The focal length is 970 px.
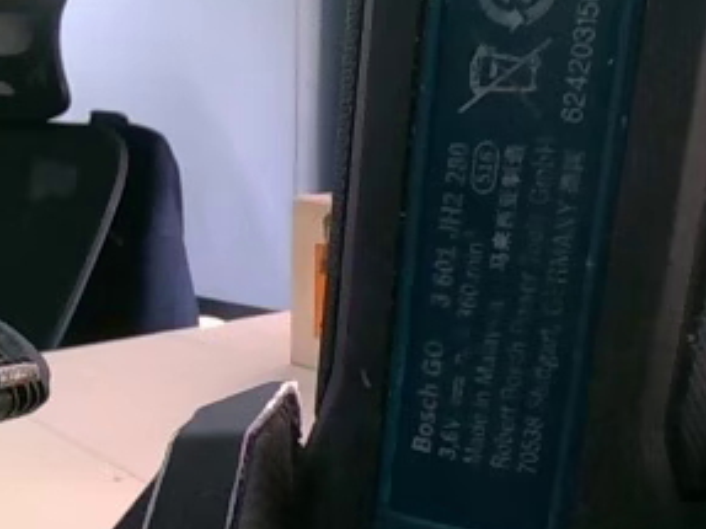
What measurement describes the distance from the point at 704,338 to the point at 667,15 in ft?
0.076

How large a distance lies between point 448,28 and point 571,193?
15 mm

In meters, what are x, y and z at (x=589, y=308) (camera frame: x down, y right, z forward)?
(0.003, 0.017, 0.069)

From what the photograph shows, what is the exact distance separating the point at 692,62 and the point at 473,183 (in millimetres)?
17

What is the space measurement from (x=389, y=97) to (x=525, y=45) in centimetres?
1.1

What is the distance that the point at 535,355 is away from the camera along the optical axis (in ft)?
0.230

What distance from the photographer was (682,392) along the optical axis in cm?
7.1

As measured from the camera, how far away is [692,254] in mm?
69

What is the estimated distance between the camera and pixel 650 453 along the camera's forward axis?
7.1cm

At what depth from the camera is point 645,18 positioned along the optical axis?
0.067 meters

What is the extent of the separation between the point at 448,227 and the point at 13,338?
11.6cm

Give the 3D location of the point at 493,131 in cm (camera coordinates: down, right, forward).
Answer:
(-0.9, 1.0, 6.9)

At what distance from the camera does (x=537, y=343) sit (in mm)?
70

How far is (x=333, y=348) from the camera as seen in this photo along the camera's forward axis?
0.259 feet

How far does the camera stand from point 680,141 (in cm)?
6.8

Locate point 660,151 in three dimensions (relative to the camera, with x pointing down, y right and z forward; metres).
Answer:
(-0.008, 0.021, 0.067)

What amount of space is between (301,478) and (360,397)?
1.3 cm

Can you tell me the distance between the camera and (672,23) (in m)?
0.067
